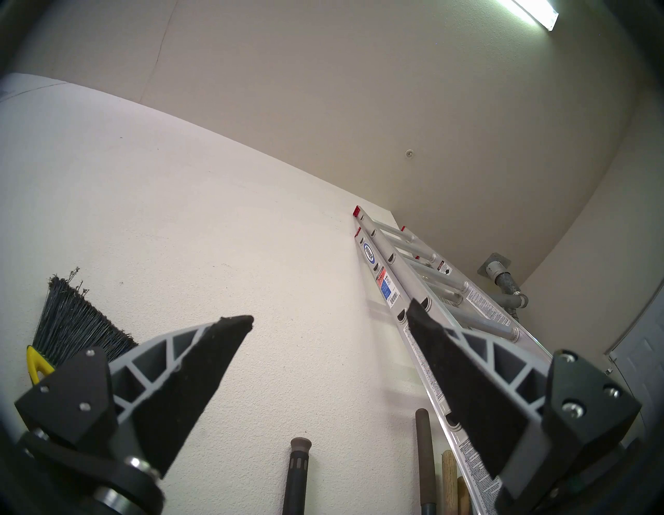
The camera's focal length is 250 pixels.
1. What's the depth of point x=488, y=194 in this frame? Measure in m. Leave out the unit.
1.97
2. Now determine: point x=239, y=194 or point x=347, y=339, which is farther from the camera?
point x=239, y=194
3. Depth to point x=551, y=138, please. Measure in m. Leave out the unit.
1.72
4. Find the depth of point x=449, y=424. Measure in m. Leave out the unit.
0.38
5. If I'm looking through this camera, how far away is point x=361, y=83? Measure in m. Leave out the unit.
1.61
6. If I drew a straight line from point x=488, y=194 to point x=449, y=424, how long would it be? Measure in m. Leave out the unit.
2.09
